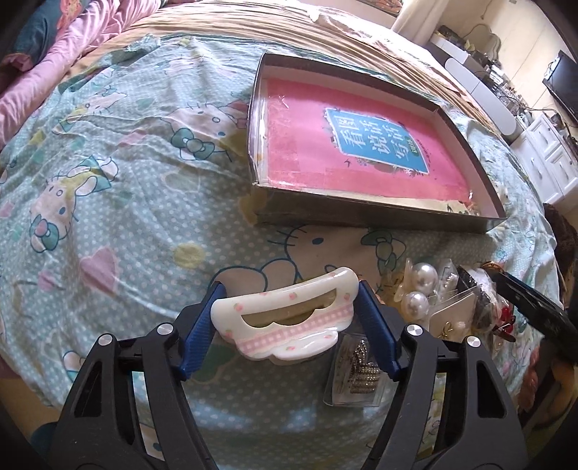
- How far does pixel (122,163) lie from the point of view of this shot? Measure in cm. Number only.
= 14.6
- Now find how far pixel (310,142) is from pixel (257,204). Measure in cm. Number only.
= 10.0
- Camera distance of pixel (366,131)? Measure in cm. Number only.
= 22.3
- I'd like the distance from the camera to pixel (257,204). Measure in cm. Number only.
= 13.2
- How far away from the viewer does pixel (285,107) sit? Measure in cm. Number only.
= 21.7
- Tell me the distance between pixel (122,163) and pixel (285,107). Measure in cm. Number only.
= 17.5
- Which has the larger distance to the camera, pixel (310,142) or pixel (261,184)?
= pixel (310,142)
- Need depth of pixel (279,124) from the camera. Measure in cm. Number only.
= 20.1
